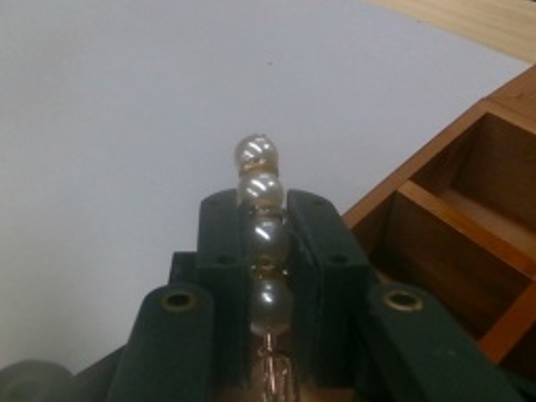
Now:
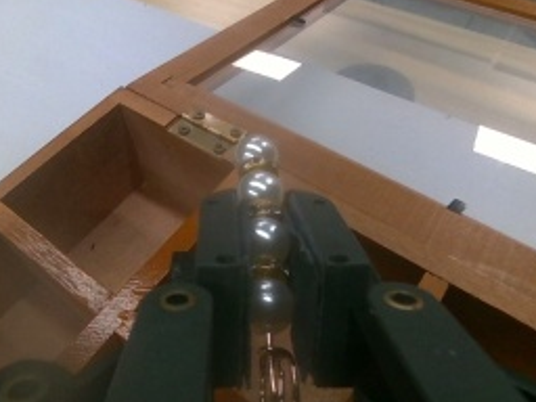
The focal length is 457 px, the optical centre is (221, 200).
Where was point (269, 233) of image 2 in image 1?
moved
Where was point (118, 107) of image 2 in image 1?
[484, 116]
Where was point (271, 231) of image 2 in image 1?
moved
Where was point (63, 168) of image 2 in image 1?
[440, 160]
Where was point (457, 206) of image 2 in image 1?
out of view
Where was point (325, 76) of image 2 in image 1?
out of view
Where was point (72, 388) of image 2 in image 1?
on the gripper
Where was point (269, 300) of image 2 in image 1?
moved
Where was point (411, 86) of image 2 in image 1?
out of view
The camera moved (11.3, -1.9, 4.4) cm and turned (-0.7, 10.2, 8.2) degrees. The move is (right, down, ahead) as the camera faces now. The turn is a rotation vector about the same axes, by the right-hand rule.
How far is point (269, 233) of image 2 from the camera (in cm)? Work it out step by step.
Same point in image 1: it moved, so can't triangulate
Depth by eye ≈ 9.1 cm
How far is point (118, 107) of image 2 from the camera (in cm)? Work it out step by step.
Same point in image 1: (484, 116)
Lens distortion: small
With the camera's turn undone = (484, 116) rotated by (0.7, -10.2, -8.2) degrees = (372, 89)
Disparity in x = 372 - 118 = 254 px
Pixels from centre = 372 - 221 = 151 px
Depth = (focal length · move right - pixels from centre · move ahead) / disparity = (457 · 11.3 - 151 · 4.4) / 254 = (5164.1 - 664.4) / 254 = 4499.7 / 254 = 17.7 cm
